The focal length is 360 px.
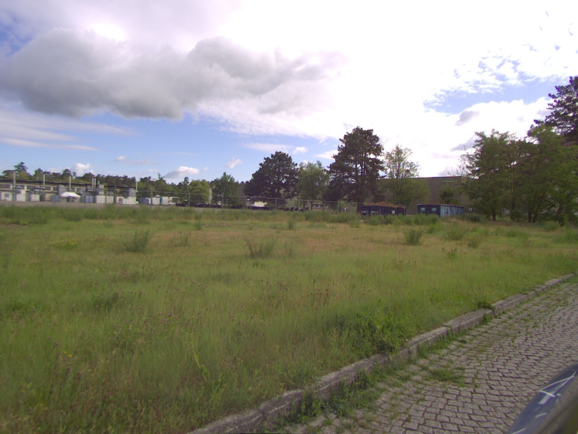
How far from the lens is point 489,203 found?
133 feet

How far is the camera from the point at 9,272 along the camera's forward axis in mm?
5560

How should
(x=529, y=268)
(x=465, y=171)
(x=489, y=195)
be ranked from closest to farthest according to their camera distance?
(x=529, y=268) → (x=489, y=195) → (x=465, y=171)

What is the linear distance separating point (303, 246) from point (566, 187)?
32956mm

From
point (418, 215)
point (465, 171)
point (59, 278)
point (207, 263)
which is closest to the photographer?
point (59, 278)

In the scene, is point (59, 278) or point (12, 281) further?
point (59, 278)

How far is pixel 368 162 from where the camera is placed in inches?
3077

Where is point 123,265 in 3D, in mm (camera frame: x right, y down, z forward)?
(-3469, 973, 7284)

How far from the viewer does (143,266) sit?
641 cm

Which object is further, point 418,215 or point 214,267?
point 418,215

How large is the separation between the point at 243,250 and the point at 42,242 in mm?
5764

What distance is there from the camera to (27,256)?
25.5 ft

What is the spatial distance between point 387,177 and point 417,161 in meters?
7.44

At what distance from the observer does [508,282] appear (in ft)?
23.5

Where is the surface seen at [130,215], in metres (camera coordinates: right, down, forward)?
(-10.61, -0.10, 23.21)

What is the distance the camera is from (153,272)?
22.1ft

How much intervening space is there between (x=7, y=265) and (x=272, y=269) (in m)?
4.92

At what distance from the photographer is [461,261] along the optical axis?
994 cm

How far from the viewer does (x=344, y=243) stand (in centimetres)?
1379

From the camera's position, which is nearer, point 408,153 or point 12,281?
point 12,281

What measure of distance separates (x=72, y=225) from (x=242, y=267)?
39.9ft

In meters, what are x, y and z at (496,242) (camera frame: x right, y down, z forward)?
(8.70, 1.04, 15.85)

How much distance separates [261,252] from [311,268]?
2450 millimetres
